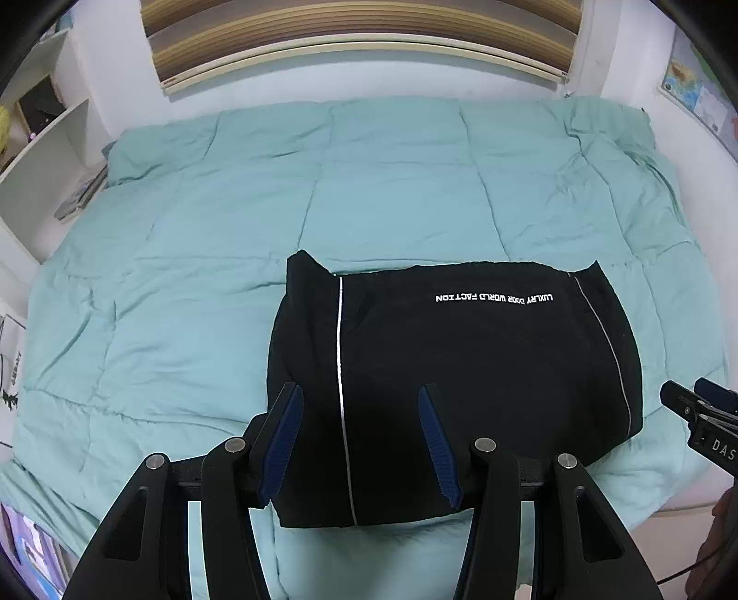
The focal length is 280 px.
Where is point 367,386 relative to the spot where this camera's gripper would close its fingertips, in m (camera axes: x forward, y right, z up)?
(0.203, 0.003, -0.053)

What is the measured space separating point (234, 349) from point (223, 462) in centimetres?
33.1

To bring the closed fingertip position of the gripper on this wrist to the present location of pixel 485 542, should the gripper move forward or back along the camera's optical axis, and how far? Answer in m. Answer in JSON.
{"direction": "back", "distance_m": 0.088}

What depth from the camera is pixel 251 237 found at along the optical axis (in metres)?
0.470

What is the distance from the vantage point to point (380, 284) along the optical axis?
41.6 centimetres

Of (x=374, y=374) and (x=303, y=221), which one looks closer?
(x=374, y=374)

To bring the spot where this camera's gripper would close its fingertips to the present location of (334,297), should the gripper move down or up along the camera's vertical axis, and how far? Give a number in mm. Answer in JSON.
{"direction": "up", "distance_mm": 57}

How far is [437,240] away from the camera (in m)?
0.463

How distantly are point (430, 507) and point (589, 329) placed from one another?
37.1 centimetres

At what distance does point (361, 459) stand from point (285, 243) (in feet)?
1.170

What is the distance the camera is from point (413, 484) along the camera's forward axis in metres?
0.265

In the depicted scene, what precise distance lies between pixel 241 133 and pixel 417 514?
94.7 cm

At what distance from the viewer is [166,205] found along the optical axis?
1.749 ft

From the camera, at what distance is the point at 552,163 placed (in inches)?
22.15

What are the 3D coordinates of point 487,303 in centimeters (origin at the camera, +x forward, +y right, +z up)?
(40.0, 18.4, 1.5)

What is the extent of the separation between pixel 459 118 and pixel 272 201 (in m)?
0.568

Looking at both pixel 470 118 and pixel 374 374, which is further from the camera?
pixel 470 118

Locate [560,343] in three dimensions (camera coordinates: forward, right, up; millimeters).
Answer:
(359, 301, -46)

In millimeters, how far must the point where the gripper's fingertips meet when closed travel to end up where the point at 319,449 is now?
200

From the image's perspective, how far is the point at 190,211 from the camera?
512 mm

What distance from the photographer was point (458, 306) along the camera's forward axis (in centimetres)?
39.9

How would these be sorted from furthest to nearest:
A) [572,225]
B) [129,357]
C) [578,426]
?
[572,225]
[129,357]
[578,426]

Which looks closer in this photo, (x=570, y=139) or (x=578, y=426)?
(x=578, y=426)

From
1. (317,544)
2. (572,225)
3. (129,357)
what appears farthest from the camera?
(572,225)

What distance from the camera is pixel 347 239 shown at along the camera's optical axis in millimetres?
465

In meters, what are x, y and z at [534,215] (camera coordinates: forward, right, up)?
(0.507, 0.366, 0.211)

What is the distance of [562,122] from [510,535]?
1.047 meters
